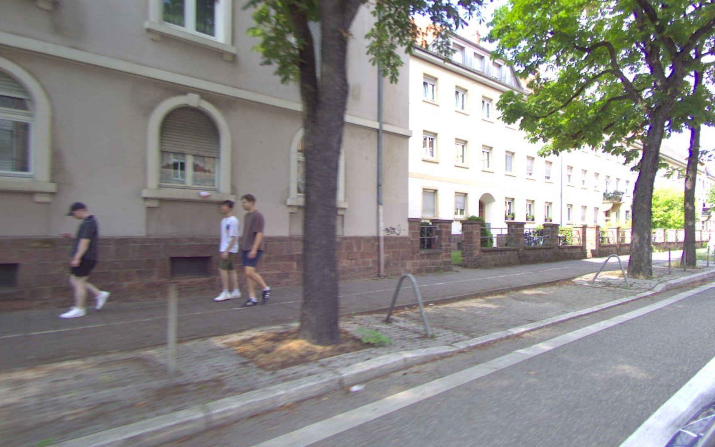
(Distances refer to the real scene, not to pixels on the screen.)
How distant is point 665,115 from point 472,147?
10440mm

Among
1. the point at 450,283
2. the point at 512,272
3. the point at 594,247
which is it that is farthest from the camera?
the point at 594,247

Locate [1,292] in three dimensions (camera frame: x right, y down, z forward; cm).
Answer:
(-538, 100, 628)

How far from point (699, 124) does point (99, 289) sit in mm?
16926

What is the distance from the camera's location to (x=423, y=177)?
2138 centimetres

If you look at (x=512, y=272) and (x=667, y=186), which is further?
(x=667, y=186)

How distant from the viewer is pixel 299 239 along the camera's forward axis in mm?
9650

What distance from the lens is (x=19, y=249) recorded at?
253 inches

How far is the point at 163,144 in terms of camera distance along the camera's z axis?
795cm

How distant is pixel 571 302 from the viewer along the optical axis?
341 inches

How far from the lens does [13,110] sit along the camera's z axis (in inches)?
259

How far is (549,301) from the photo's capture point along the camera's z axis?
8.81 meters

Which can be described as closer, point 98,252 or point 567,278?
point 98,252

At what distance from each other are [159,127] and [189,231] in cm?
198

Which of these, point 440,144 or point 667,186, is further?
point 667,186

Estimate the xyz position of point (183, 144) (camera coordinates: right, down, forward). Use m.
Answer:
(-3.45, -1.50, 8.20)

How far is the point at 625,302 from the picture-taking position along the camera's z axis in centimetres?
902

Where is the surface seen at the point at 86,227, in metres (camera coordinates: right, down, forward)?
(-4.04, 0.06, 6.19)

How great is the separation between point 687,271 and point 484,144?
43.3 feet

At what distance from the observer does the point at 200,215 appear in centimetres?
830

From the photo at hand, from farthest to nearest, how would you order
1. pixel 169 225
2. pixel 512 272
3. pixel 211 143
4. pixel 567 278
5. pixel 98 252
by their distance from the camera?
1. pixel 512 272
2. pixel 567 278
3. pixel 211 143
4. pixel 169 225
5. pixel 98 252

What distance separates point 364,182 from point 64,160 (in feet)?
21.4

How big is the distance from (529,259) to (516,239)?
1.04 m
